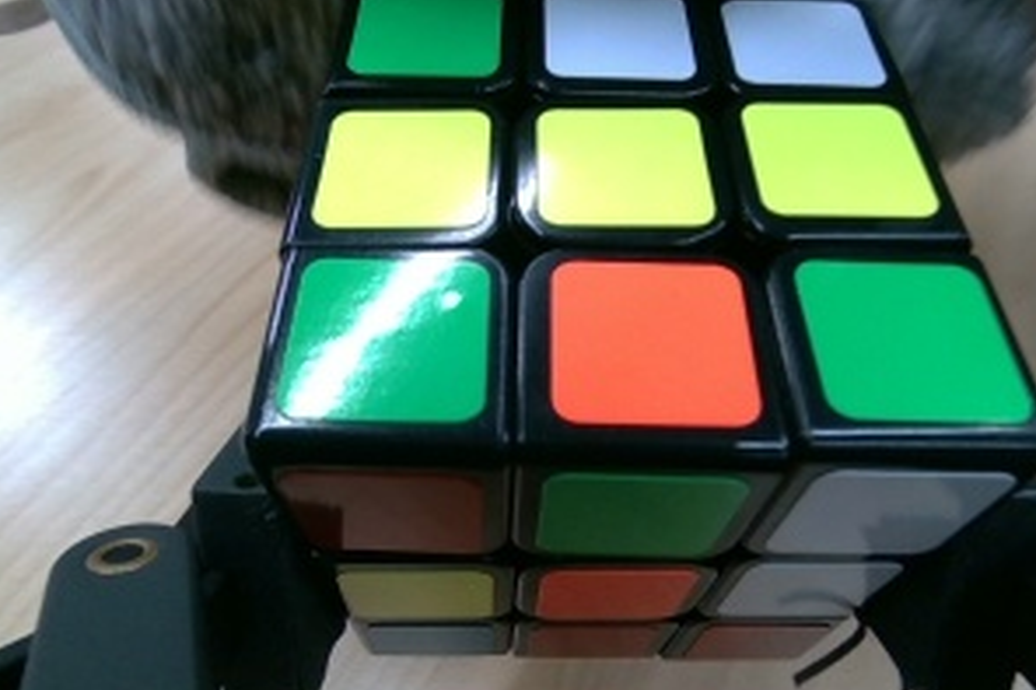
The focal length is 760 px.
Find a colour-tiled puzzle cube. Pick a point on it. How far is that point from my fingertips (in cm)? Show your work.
Where the fingertips would meet: pixel (572, 450), depth: about 11.4 cm
Colour-tiled puzzle cube: pixel (649, 397), depth: about 6.2 cm
Forward = object depth - fingertip depth = 6.2 - 11.4 = -5.2 cm
Right of the fingertips: about 0.2 cm
Down from the fingertips: about -0.8 cm
Total distance = sqrt(forward^2 + right^2 + down^2) = sqrt((-5.2)^2 + 0.2^2 + (-0.8)^2) = 5.3 cm
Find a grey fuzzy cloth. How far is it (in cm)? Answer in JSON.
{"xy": [204, 50], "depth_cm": 10.4}
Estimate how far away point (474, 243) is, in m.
0.069
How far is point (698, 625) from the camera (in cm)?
9.1
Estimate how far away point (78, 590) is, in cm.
6.6
